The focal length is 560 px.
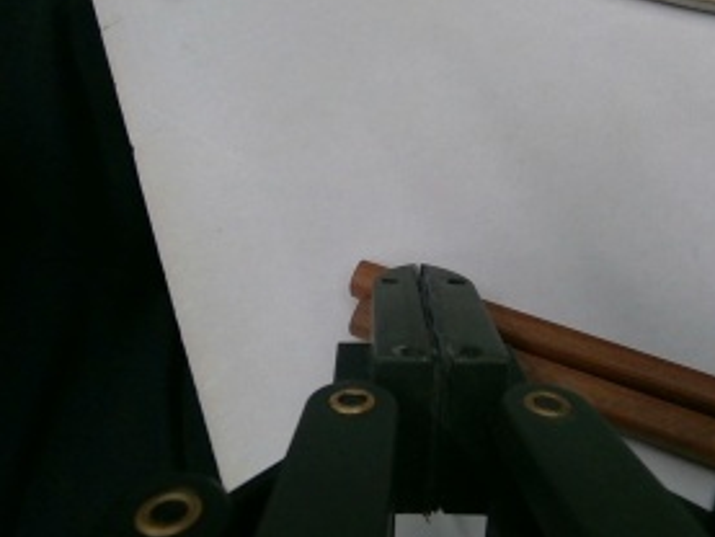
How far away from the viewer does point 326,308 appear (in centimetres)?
12.1

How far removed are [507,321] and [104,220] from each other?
181 mm

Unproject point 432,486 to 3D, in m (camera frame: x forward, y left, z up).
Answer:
(0.073, -0.010, -0.029)

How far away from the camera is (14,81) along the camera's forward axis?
10.09 inches

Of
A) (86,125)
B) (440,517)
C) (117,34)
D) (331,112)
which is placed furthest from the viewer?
(86,125)

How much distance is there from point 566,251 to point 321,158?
61mm

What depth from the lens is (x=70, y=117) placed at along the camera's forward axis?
24.7 cm

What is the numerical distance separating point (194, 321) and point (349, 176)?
4.9cm

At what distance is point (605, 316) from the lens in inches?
4.39

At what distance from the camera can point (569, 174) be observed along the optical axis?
0.415ft

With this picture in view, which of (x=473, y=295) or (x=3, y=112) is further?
(x=3, y=112)

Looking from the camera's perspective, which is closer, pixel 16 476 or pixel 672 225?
pixel 672 225

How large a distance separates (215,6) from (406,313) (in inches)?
5.14

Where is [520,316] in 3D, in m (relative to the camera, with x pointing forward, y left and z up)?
(0.112, -0.033, -0.010)

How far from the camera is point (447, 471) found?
73 millimetres

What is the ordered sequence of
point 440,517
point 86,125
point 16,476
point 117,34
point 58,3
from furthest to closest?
1. point 58,3
2. point 86,125
3. point 16,476
4. point 117,34
5. point 440,517

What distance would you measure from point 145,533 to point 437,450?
0.037 metres

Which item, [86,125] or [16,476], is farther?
[86,125]

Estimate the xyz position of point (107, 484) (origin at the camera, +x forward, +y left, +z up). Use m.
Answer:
(0.189, 0.084, -0.073)

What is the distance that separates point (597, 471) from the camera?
5.6 cm

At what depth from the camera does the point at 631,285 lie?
113 mm

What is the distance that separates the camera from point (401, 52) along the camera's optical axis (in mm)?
149

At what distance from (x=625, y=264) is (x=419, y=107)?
0.062 metres
